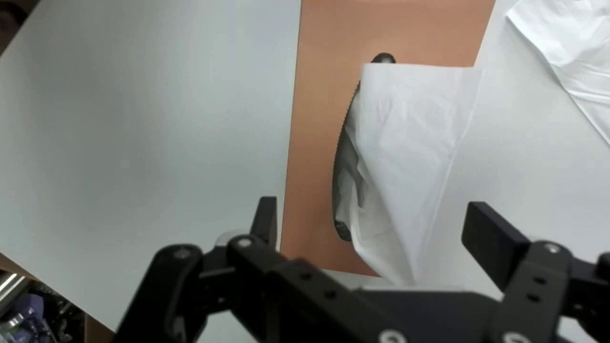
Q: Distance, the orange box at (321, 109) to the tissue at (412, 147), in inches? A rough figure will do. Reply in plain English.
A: The vector from the orange box at (321, 109) to the tissue at (412, 147) has a length of 4 in.
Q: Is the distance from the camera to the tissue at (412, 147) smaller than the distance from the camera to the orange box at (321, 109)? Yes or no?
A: Yes
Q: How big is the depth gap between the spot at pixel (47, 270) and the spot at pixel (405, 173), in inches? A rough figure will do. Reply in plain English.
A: Seen from the camera, the spot at pixel (47, 270) lies further off than the spot at pixel (405, 173) by about 15 in.
